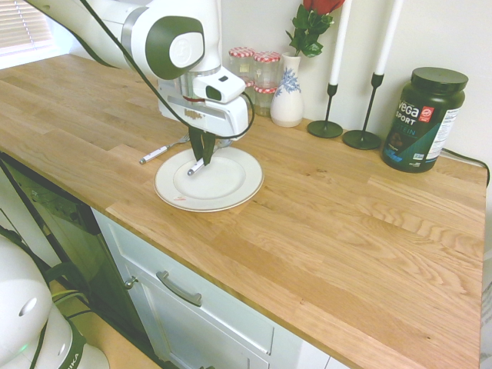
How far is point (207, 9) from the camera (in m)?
0.46
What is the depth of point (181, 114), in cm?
61.3
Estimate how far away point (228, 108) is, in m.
0.53
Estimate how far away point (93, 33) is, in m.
0.44
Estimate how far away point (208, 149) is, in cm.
64.6
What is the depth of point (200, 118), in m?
0.59
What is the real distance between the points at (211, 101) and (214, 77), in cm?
4.1
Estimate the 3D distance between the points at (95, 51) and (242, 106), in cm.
24.6
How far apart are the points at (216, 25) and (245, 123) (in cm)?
17.0
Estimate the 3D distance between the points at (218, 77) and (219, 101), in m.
0.04
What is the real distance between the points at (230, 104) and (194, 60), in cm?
10.1
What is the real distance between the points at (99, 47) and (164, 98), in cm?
17.5
